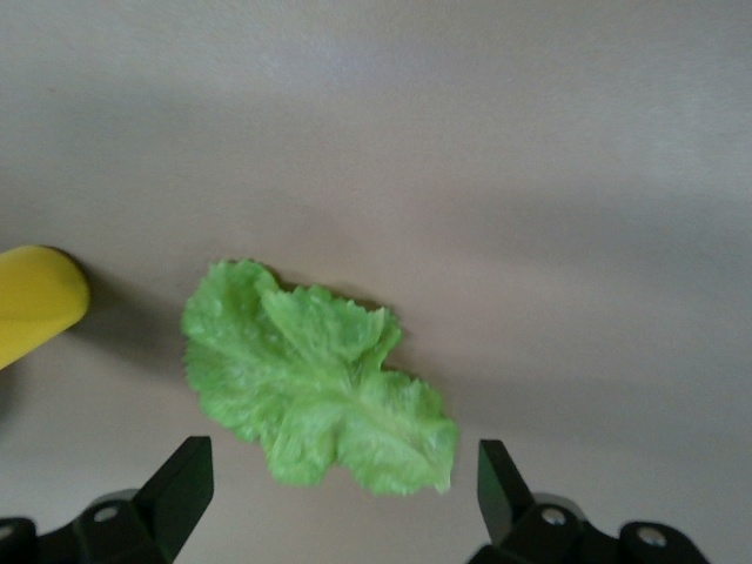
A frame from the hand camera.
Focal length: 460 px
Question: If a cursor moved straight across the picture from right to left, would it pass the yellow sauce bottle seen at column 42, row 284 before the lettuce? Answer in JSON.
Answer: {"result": "no"}

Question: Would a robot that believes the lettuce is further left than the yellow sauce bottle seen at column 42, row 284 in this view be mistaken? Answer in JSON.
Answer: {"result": "yes"}

